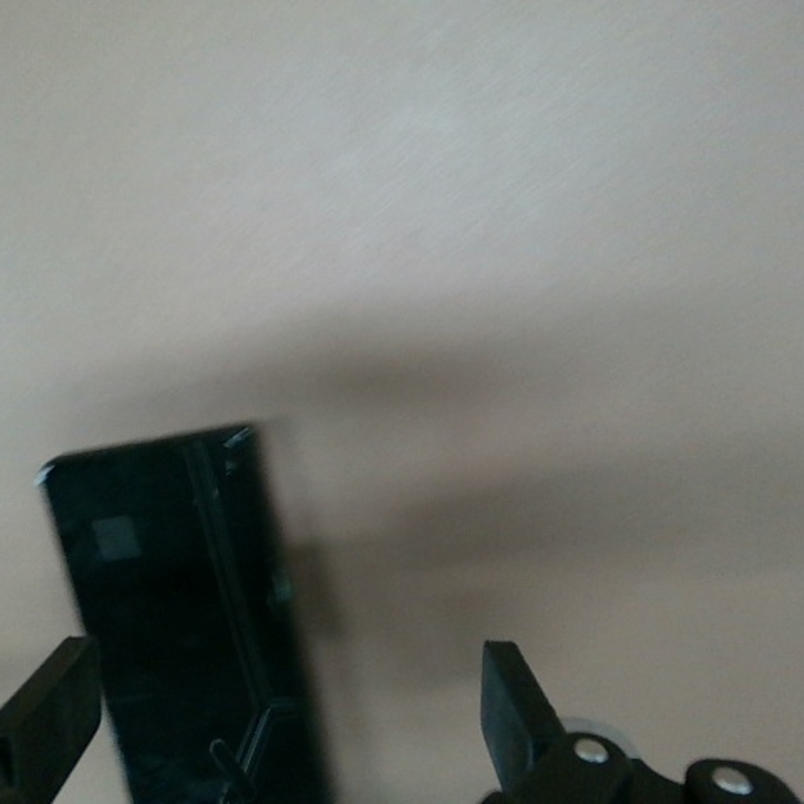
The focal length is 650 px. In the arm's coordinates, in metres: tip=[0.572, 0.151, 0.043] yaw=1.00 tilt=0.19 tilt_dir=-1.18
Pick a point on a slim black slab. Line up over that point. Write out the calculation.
Slim black slab: at (188, 612)
Where the gripper would land: (318, 562)
Error right in the picture ≈ -0.042 m
Error up in the picture ≈ -0.015 m
Picture right, in the arm's axes = (cos(yaw), sin(yaw)) = (cos(1.00), sin(1.00)) = (0.540, 0.841)
Picture up, in the arm's axes = (-sin(yaw), cos(yaw)) = (-0.841, 0.540)
Move = error right × picture right + error up × picture up = -0.042 × (0.540, 0.841) + (-0.015) × (-0.841, 0.540) = (-0.010, -0.043) m
New position = tip + move = (0.572, 0.151) + (-0.010, -0.043) = (0.562, 0.108) m
Distance to move = √((-0.010)² + (-0.043)²) = 0.044 m
Lined up before the move (within 0.02 m)? 0.044 ≥ 0.02, so no
